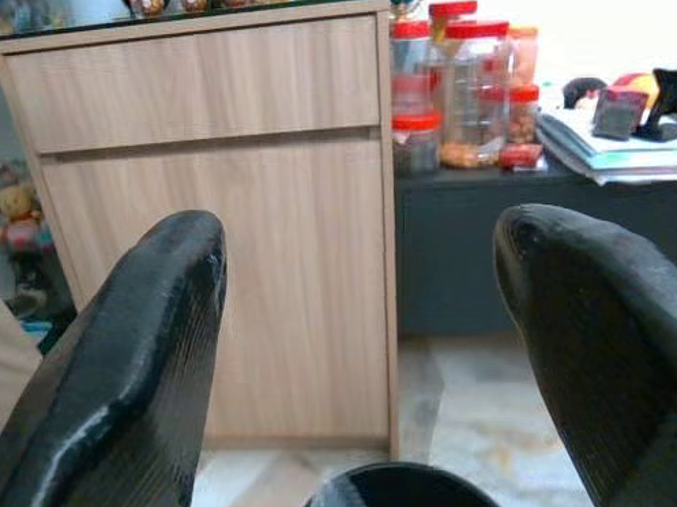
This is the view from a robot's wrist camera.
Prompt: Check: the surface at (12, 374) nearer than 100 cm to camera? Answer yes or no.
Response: Yes.

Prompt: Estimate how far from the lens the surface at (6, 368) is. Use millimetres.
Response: 675 mm.

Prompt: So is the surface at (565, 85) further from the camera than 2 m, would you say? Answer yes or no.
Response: No.

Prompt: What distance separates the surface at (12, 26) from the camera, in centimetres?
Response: 119.3 cm.

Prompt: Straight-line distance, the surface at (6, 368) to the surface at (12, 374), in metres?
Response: 0.011 m.

